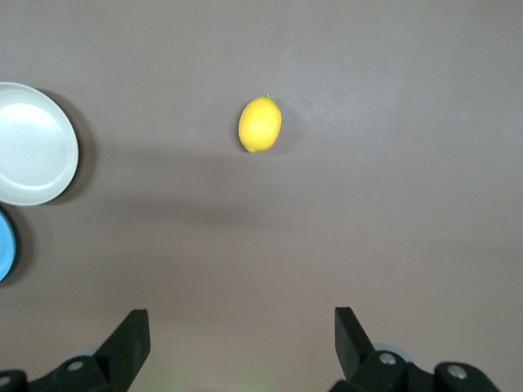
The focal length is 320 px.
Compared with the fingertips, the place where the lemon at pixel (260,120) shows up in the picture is higher.
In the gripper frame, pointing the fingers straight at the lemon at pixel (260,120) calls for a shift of 1 centimeter to the right and 14 centimeters up.
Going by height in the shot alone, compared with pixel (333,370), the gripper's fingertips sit higher.
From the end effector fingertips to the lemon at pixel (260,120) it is 36 centimeters.
